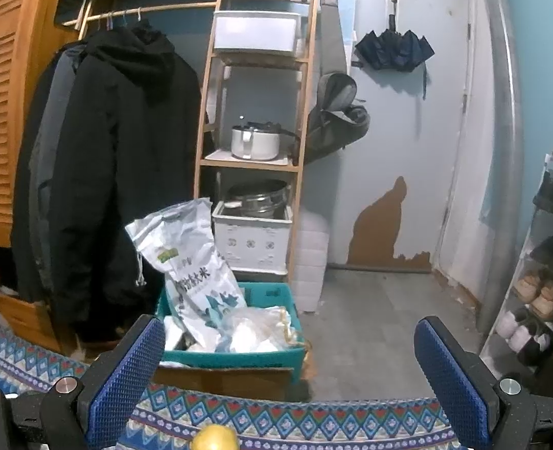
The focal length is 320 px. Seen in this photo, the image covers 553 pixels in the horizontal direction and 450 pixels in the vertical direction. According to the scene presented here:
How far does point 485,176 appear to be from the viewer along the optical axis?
56.11 inches

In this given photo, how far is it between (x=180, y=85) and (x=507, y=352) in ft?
4.917

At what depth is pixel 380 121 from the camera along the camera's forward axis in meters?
1.550

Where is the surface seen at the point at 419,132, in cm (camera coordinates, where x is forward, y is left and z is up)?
(156.4, -78.7, 51.7)

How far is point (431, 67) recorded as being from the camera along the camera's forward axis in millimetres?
1436

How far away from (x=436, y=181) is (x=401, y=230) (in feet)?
1.177

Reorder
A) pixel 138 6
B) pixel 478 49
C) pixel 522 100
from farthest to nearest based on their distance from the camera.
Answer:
1. pixel 478 49
2. pixel 522 100
3. pixel 138 6

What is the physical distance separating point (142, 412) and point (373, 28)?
1.802m

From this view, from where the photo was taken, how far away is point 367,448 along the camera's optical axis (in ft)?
1.307

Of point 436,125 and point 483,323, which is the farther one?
point 436,125

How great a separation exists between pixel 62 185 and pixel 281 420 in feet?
2.180

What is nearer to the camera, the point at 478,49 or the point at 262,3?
the point at 262,3

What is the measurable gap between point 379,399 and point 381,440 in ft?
1.908

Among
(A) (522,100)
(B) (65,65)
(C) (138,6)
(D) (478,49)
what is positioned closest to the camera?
(B) (65,65)

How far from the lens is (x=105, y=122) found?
25.16 inches

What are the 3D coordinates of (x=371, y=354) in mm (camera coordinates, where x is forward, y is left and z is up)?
(1133, -374, -511)

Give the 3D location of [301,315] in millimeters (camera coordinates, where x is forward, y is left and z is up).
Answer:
(1365, -109, -403)

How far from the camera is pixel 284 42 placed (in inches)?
27.92

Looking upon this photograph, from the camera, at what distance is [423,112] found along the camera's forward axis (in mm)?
1525

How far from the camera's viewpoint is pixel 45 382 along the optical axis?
1.396 ft

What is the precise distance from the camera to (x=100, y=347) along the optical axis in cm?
85.8

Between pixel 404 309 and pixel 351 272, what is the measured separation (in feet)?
1.429
